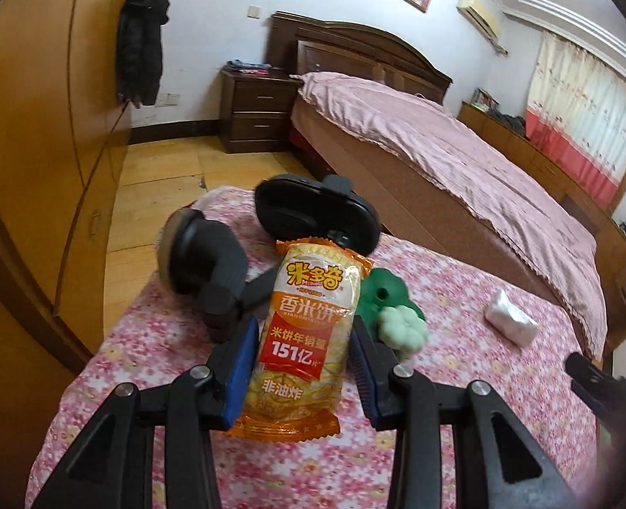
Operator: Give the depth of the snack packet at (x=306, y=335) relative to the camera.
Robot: Depth: 101 millimeters.
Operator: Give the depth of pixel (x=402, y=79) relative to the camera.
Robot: Depth: 1913 millimeters.
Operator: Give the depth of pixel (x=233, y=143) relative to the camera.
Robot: Depth: 1477 millimeters.
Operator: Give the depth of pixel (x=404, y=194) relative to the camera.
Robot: Depth: 947 millimeters.
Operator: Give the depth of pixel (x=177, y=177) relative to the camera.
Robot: Depth: 1224 millimeters.
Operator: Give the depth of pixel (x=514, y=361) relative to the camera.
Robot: Depth: 197 millimeters.
